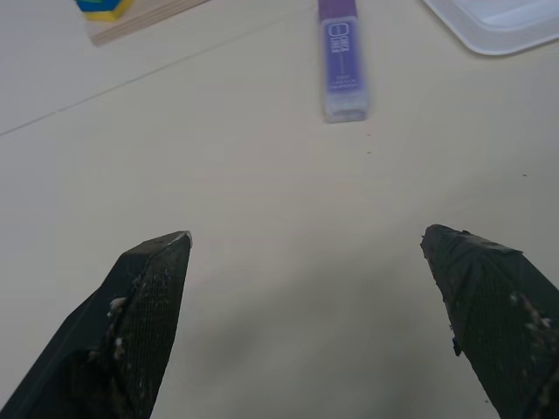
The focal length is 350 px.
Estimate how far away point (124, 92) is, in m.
0.289
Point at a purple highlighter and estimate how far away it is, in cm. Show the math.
Location: (346, 95)
Edges: (324, 61), (361, 59)
Size in the image = √((361 - 324)² + (61 - 59)²) = 37 px
Actual size ≈ 2.3 cm
Distance from the camera = focal length · actual size / size in the image = 350 · 2.3 / 37 = 21.8 cm
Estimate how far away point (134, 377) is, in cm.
6.4
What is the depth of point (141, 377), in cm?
6.6
